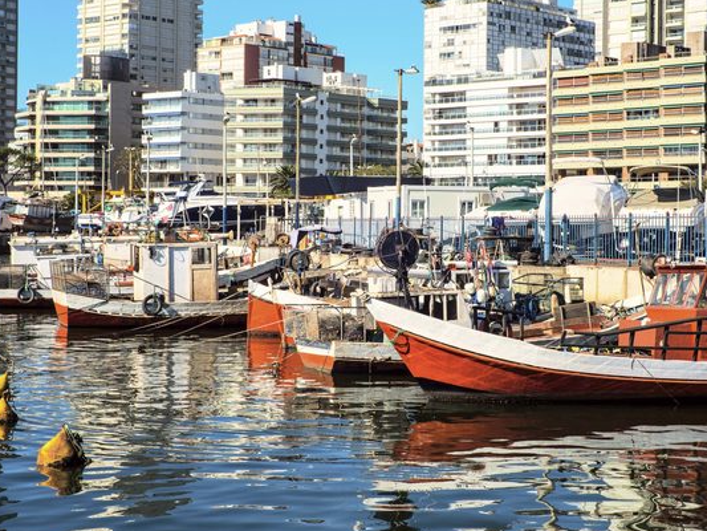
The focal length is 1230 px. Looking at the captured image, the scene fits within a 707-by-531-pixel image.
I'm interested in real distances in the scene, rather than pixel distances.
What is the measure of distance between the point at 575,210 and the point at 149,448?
1471 inches

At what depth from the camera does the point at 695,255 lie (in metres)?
37.7

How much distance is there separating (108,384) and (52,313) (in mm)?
21504

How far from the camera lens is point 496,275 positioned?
3149 cm

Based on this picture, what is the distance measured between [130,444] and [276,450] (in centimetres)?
262

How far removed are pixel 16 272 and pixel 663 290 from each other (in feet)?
109

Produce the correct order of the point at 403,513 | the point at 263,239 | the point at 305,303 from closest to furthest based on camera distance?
the point at 403,513 < the point at 305,303 < the point at 263,239

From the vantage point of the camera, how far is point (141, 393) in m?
27.6

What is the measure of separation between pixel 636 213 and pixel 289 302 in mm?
26007

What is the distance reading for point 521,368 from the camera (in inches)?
945

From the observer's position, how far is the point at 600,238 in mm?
43860

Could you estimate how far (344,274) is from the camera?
37862 millimetres

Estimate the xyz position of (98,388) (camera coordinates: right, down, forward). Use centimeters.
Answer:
(-586, 282, 2850)

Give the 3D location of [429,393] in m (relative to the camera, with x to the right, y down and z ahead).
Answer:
(1.53, 2.59, 24.93)

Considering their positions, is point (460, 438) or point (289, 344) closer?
point (460, 438)

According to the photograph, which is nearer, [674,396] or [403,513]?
[403,513]

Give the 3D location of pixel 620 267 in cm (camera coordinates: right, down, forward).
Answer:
(817, 6, 3757)

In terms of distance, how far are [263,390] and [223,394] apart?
96 cm

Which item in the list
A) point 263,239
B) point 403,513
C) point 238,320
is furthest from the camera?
point 263,239

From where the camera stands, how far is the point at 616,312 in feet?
101

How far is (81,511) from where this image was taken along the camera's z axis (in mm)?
16549

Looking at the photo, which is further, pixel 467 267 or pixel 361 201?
pixel 361 201

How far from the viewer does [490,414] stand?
942 inches
